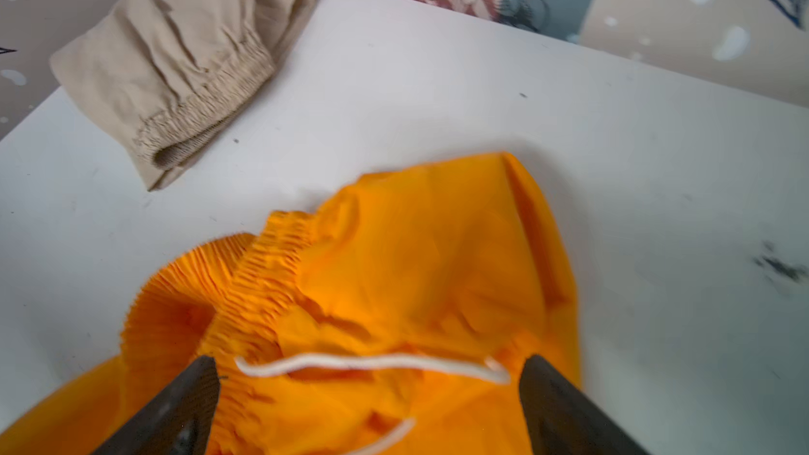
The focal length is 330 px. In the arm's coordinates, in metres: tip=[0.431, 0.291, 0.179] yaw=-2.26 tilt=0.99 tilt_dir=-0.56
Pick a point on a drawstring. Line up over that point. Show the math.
Drawstring: at (369, 364)
Spot straight below the gripper: (403, 373)
Error right in the image ~ -0.017 m
Error up in the image ~ 0.004 m
Image right, in the arm's axes = (cos(yaw), sin(yaw)) = (cos(-2.26), sin(-2.26)) = (-0.636, -0.772)
Image up, in the arm's axes = (-sin(yaw), cos(yaw)) = (0.772, -0.636)
Move = error right * image right + error up * image up = -0.017 * (-0.636, -0.772) + 0.004 * (0.772, -0.636) = (0.014, 0.011) m
Target = tip + move = (0.431, 0.291) + (0.014, 0.011) = (0.445, 0.302) m
Distance to move = sqrt(0.014**2 + 0.011**2) = 0.018 m
Lined up before moving (within 0.02 m)? 0.018 < 0.02, so yes
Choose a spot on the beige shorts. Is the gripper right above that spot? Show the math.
Beige shorts: at (169, 65)
Spot straight below the gripper: (403, 373)
Error right in the image ~ -0.238 m
Error up in the image ~ 0.277 m
Image right, in the arm's axes = (cos(yaw), sin(yaw)) = (cos(-2.26), sin(-2.26)) = (-0.636, -0.772)
Image up, in the arm's axes = (-sin(yaw), cos(yaw)) = (0.772, -0.636)
Move = error right * image right + error up * image up = -0.238 * (-0.636, -0.772) + 0.277 * (0.772, -0.636) = (0.365, 0.008) m
Target = tip + move = (0.431, 0.291) + (0.365, 0.008) = (0.796, 0.299) m
Distance to move = sqrt(0.365**2 + 0.008**2) = 0.365 m
Lined up (within 0.02 m)? 0.365 >= 0.02, so no
